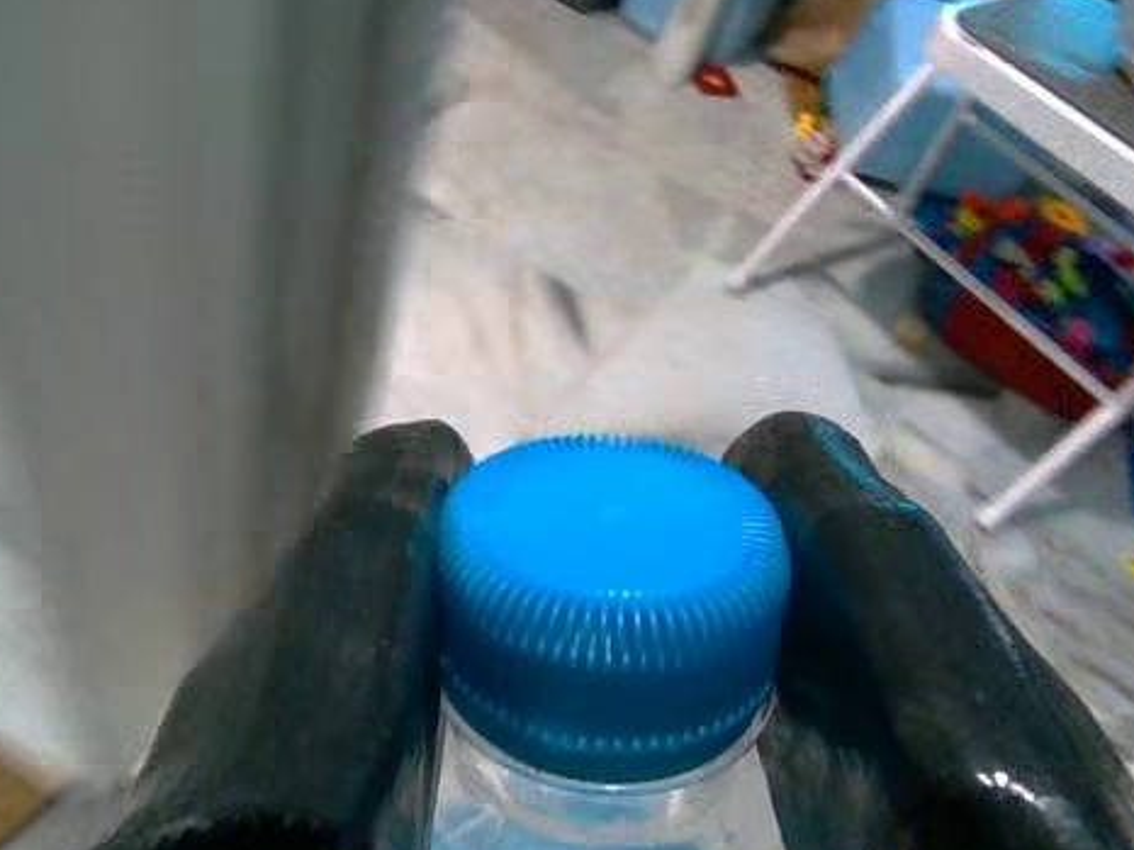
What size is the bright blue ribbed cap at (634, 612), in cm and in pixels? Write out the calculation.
Physical span ~ 2.5 cm
Opposite edges: (444, 602), (782, 621)
Span in pixels = sqrt((782 - 444)**2 + (621 - 602)**2) = 339 px
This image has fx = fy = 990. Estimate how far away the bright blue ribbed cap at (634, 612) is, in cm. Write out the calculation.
Depth = focal length * physical span / span in pixels = 990 * 2.5 / 339 = 7.3 cm
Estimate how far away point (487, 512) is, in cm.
7.9
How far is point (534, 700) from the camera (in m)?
0.070
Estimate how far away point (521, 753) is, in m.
0.073
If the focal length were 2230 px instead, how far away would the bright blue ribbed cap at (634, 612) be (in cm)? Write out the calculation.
Depth = focal length * physical span / span in pixels = 2230 * 2.5 / 339 = 16.4 cm
